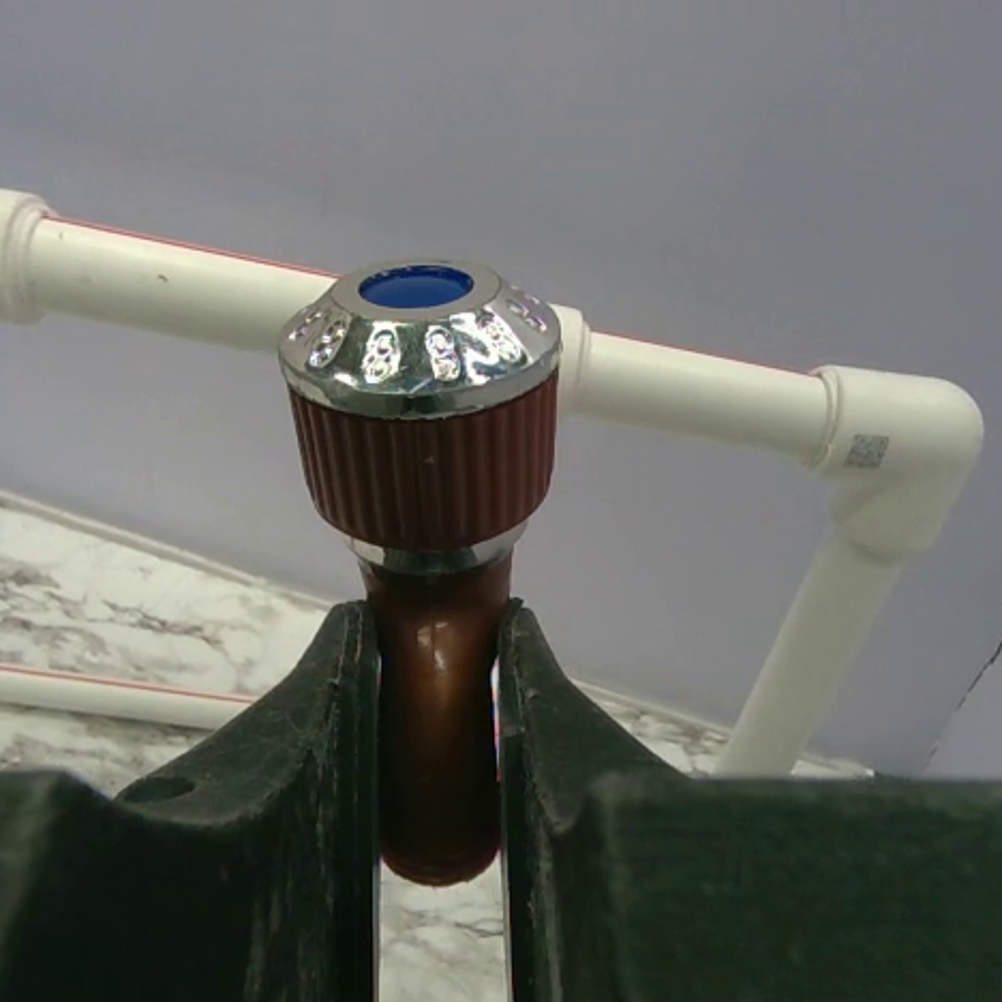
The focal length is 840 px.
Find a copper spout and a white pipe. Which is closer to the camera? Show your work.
Copper spout: at (437, 621), depth ≈ 12.3 cm
White pipe: at (846, 587), depth ≈ 26.5 cm
Compare the depths: 12.3 < 26.5
Closer to the camera: copper spout
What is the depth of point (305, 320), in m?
0.111
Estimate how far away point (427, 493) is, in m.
0.107
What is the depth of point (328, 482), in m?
0.112
